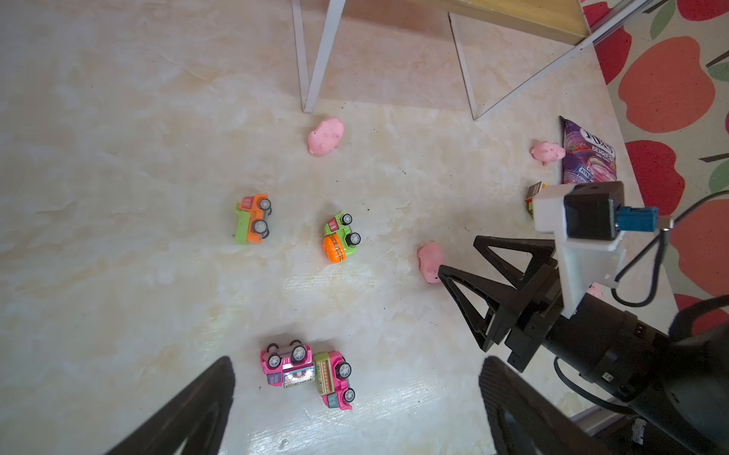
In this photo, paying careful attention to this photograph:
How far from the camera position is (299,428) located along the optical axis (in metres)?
0.251

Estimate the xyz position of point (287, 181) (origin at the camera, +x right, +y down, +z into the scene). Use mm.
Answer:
(-85, -45, 299)

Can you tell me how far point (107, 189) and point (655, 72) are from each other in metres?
1.003

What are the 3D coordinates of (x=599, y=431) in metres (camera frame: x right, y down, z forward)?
(0.350, 0.286, 0.371)

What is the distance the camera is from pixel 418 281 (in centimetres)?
32.9

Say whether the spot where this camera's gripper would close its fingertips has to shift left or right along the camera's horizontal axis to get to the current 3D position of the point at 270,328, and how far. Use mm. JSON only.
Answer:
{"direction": "left", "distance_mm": 90}

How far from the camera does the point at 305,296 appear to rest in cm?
27.9

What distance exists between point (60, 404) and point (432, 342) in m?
0.346

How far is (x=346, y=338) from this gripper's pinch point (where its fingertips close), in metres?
0.203

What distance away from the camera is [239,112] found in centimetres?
29.7

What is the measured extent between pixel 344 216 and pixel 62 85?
0.296m

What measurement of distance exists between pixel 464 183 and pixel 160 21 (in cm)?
43.0

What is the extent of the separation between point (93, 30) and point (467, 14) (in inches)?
14.80

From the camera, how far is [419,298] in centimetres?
32.5

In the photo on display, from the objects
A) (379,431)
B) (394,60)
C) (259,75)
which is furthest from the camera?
(394,60)

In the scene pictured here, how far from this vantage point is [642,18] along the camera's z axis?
58.6 cm

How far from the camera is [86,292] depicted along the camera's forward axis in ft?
0.720

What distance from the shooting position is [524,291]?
0.682 ft

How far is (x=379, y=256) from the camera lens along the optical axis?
31.9 cm

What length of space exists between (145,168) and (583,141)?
2.212 feet

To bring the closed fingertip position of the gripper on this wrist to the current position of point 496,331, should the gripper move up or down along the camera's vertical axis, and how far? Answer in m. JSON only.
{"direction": "down", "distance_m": 0.036}

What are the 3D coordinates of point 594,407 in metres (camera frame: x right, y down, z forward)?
(0.354, 0.261, 0.384)

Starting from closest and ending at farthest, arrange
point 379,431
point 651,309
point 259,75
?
point 379,431
point 259,75
point 651,309

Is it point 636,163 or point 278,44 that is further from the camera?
point 636,163

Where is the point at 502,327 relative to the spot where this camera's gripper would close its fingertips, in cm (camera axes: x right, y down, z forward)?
(11.9, 3.0, 11.6)

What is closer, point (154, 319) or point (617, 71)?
point (154, 319)

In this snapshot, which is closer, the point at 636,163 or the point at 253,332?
the point at 253,332
